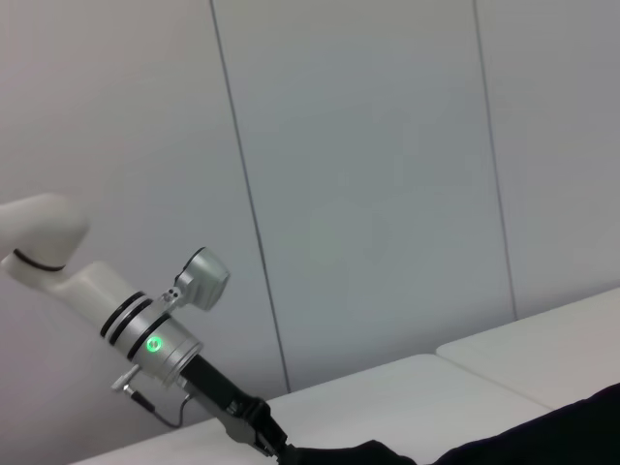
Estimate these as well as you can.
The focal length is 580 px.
### Depth-wise, the surface at (317,385) or the surface at (29,315): which comes first?
the surface at (29,315)

### Say the depth of the surface at (68,58).
About 29.6 in from the camera.

### 10 in — is the surface at (237,38) closer than that to the camera?
No.

### Estimate depth: the surface at (397,186).
The surface at (397,186) sits about 35.4 in away.

### From the camera, how far is the surface at (374,342)?
It's 36.4 in away.

### the depth at the surface at (342,96)?
33.7 in or so.

